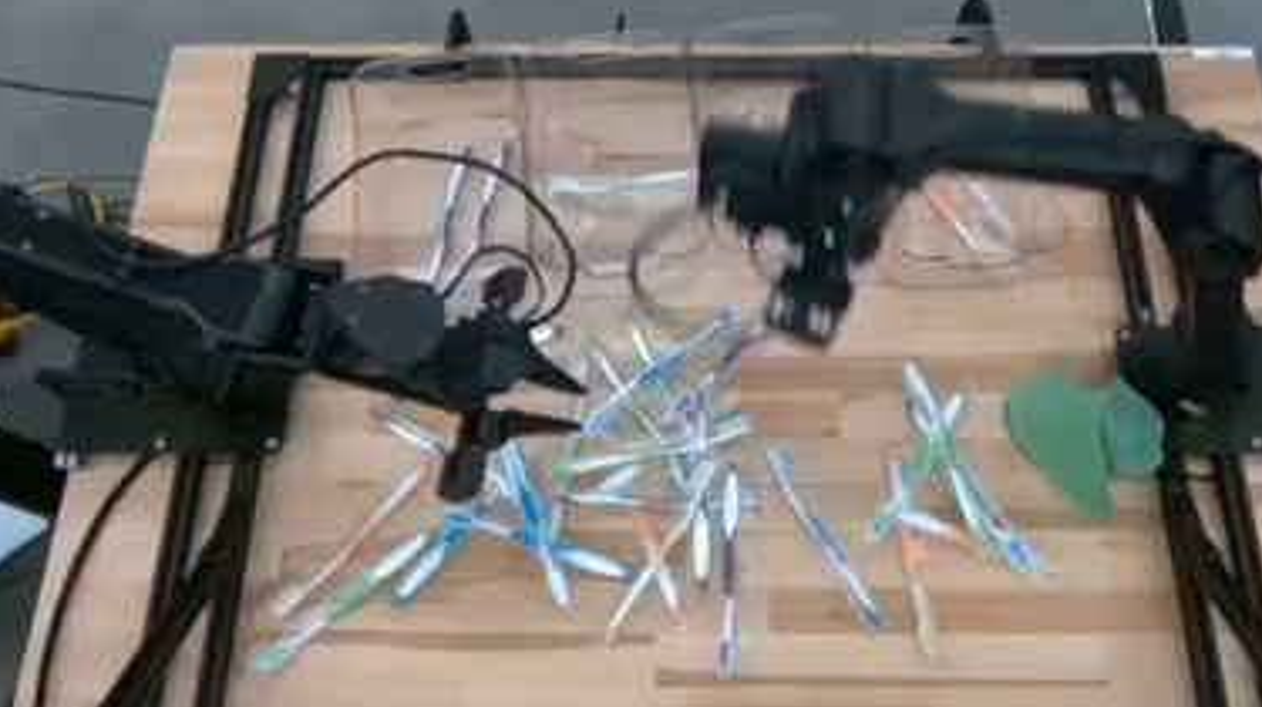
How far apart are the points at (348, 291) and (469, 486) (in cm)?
17.4
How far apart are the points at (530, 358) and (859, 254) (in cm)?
26.5
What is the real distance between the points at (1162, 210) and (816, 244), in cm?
24.1
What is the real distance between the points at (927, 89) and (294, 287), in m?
0.45
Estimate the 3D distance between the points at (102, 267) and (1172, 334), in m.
0.82
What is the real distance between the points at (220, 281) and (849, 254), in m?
0.45
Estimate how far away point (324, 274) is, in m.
0.77
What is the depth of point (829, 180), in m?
0.67
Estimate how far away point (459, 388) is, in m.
0.76
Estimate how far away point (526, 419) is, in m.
0.82
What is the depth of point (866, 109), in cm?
65.0
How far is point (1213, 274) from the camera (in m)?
0.71
